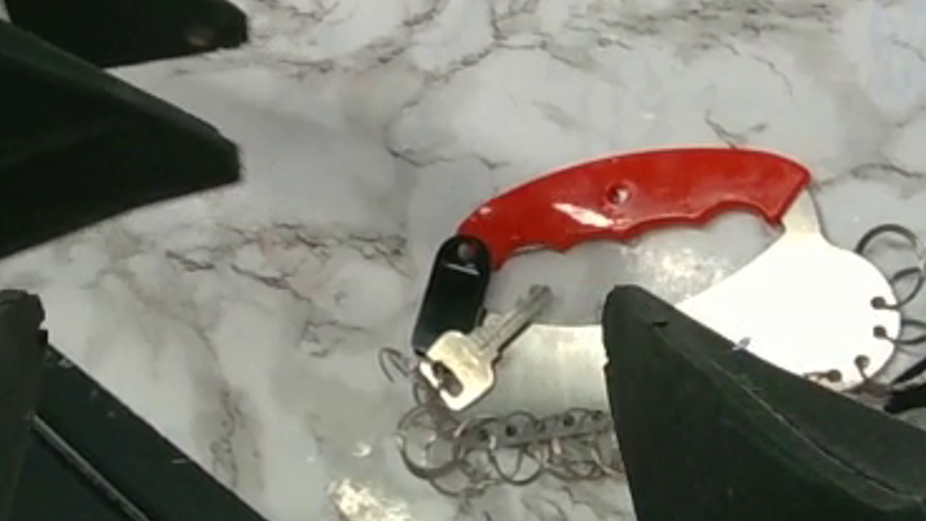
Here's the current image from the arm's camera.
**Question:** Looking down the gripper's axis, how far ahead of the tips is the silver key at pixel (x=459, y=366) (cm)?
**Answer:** 9.2 centimeters.

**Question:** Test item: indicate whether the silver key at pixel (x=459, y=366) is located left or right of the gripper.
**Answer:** Right.

